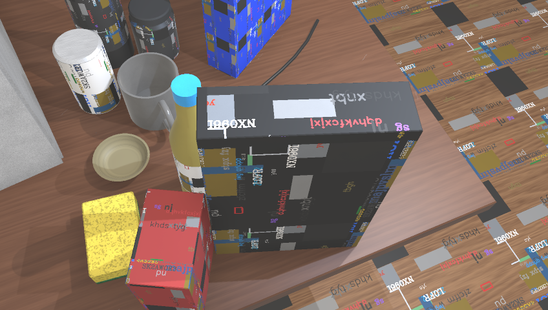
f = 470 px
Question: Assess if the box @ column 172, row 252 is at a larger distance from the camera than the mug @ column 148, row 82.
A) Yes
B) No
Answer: B)

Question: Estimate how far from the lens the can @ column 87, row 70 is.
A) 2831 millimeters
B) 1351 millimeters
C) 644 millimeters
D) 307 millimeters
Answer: C)

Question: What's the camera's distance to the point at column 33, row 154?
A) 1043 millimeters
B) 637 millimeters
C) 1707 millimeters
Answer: B)

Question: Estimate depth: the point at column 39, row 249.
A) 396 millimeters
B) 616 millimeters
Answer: B)

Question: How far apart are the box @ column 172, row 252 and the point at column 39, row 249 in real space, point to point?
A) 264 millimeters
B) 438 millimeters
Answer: A)

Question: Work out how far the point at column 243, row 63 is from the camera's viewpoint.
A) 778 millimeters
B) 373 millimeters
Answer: A)

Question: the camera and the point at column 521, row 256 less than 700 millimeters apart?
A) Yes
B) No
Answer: B)

